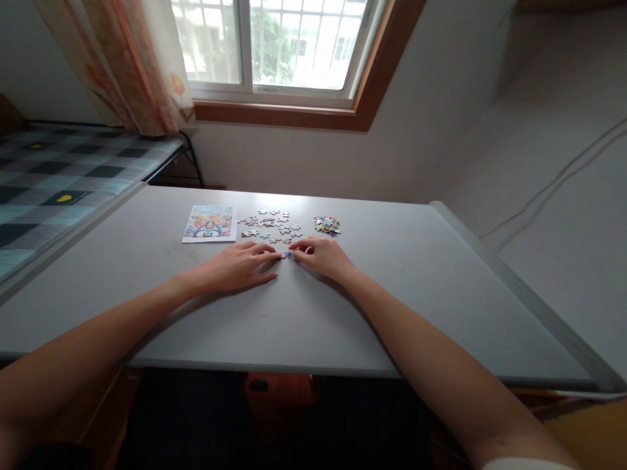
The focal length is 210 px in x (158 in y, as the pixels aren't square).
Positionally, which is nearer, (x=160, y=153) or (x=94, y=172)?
(x=94, y=172)

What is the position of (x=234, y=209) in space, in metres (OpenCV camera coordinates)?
(-0.192, -0.080, 0.474)

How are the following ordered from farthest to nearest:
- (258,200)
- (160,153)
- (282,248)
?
(160,153) → (258,200) → (282,248)

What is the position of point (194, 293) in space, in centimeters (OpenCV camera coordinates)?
(-15.7, 10.3, 25.2)

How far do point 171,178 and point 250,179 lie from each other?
510 millimetres

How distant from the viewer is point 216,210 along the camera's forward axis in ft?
1.510

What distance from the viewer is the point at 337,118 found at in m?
1.095

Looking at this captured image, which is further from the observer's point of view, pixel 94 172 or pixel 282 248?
pixel 94 172

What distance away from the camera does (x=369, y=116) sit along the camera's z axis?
1.065 meters

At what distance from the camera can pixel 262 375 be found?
2.342 ft

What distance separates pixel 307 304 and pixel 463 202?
140.1cm

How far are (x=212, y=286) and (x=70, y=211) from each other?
624 millimetres

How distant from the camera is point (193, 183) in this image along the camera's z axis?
1.093 meters

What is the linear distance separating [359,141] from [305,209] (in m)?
0.893

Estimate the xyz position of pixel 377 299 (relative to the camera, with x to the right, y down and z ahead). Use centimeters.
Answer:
(8.3, 11.4, 29.5)

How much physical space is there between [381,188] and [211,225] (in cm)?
110.9

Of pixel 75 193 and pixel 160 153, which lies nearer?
pixel 75 193

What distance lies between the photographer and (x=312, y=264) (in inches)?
13.32

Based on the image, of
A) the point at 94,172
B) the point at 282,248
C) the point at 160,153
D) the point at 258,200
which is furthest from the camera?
the point at 160,153

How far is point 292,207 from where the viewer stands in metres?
0.516

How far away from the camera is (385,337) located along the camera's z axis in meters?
0.284

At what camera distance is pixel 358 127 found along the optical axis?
1.121 m

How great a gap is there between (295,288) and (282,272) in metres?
0.044
